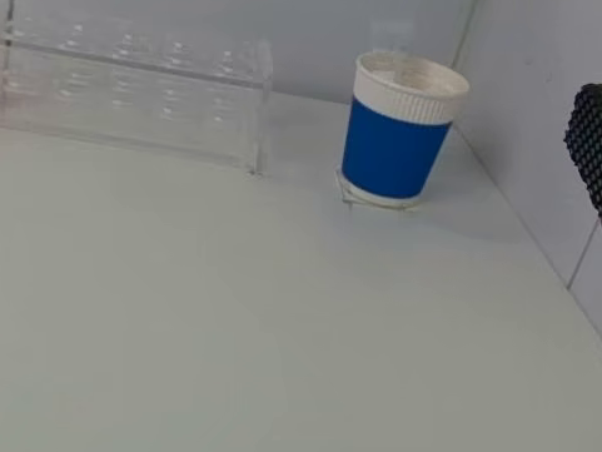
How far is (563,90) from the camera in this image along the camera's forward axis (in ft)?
1.888

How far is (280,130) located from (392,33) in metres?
0.161

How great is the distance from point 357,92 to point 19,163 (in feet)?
0.756

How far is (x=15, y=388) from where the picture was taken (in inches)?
13.55

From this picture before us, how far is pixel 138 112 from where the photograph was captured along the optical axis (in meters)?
0.561

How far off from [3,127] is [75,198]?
10.5 cm

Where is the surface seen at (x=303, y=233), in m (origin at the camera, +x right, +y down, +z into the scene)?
(0.000, 0.004, 0.522)

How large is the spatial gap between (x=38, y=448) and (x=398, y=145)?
0.319 m

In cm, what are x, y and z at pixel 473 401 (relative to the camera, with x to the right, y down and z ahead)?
(8.2, 8.4, 41.7)

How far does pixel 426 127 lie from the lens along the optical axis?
1.785 ft

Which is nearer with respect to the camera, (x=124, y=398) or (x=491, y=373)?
(x=124, y=398)

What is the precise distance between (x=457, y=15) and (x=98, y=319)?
0.481m

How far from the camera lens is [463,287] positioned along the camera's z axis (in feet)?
1.677

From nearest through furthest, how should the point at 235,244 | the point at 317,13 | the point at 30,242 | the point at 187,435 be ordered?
the point at 187,435
the point at 30,242
the point at 235,244
the point at 317,13

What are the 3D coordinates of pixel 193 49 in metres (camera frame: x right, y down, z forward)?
(-0.098, -0.160, 0.723)

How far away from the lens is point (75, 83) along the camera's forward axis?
0.572 metres

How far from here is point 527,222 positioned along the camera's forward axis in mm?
604

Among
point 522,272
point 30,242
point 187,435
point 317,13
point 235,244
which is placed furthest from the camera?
point 317,13

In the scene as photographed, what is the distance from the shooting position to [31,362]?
1.181 ft

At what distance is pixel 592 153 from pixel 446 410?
29.8cm

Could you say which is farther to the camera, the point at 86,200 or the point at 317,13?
the point at 317,13

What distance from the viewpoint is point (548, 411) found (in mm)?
427

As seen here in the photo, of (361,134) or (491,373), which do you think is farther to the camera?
(361,134)
